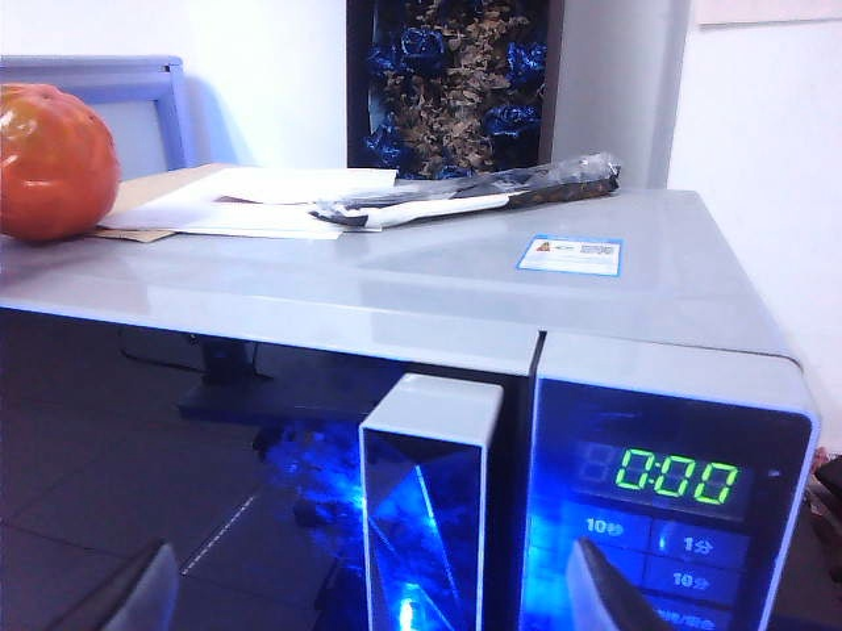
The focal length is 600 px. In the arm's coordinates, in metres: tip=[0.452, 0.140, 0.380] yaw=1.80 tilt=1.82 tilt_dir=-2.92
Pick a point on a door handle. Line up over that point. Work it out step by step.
Door handle: at (429, 505)
Where the gripper would land: (376, 628)
Error right in the picture ≈ 0.007 m
Error up in the picture ≈ 0.065 m
Picture right, in the arm's axes = (cos(yaw), sin(yaw)) = (cos(1.80), sin(1.80)) = (-0.227, 0.974)
Picture up, in the arm's axes = (-sin(yaw), cos(yaw)) = (-0.974, -0.227)
Move = error right × picture right + error up × picture up = 0.007 × (-0.227, 0.974) + 0.065 × (-0.974, -0.227) = (-0.065, -0.008) m
New position = tip + move = (0.452, 0.140) + (-0.065, -0.008) = (0.387, 0.132) m
Distance to move = √((-0.065)² + (-0.008)²) = 0.065 m
Lined up already (within 0.02 m)? 0.065 ≥ 0.02, so no
